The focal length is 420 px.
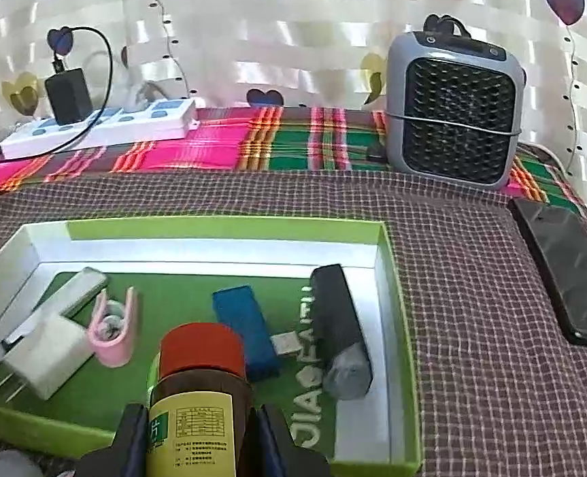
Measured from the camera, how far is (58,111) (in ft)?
1.448

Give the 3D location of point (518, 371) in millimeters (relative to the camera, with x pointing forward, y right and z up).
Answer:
(202, 130, -65)

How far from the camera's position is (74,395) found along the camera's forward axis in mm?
174

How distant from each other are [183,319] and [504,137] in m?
0.287

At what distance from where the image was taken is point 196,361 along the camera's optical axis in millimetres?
109

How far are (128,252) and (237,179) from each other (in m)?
0.126

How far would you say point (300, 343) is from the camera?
20.8cm

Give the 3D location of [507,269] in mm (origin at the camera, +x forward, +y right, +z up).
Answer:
(270, 154, -15)

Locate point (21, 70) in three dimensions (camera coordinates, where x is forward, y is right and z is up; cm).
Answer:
(48.8, -37.6, 27.0)

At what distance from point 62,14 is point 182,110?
240 mm

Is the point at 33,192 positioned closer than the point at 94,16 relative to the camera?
Yes

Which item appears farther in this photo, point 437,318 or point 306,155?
point 306,155

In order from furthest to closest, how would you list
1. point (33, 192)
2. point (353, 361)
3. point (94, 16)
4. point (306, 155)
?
point (94, 16)
point (306, 155)
point (33, 192)
point (353, 361)

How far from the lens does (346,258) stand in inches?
9.90

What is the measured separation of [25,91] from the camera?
51.1cm

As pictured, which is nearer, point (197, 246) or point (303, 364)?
point (303, 364)

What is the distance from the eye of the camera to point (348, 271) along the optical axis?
0.253 metres

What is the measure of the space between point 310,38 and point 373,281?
13.30 inches

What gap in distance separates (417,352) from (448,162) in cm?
18.6

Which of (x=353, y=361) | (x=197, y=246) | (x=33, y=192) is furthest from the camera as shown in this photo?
(x=33, y=192)

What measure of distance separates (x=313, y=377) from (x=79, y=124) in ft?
1.404

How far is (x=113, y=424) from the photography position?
16.3 cm

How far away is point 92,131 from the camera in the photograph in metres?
0.437
